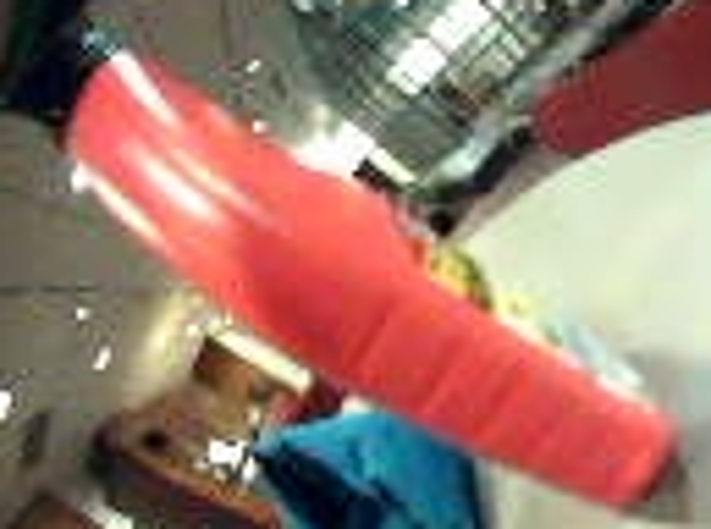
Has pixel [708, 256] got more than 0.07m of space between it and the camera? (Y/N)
Y
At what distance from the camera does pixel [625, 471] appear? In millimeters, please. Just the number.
103
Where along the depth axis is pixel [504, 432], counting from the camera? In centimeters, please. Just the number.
10.6
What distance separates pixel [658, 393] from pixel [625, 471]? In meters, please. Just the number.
0.051
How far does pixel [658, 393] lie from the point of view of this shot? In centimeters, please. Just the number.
13.3
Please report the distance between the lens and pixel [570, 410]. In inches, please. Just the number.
4.0
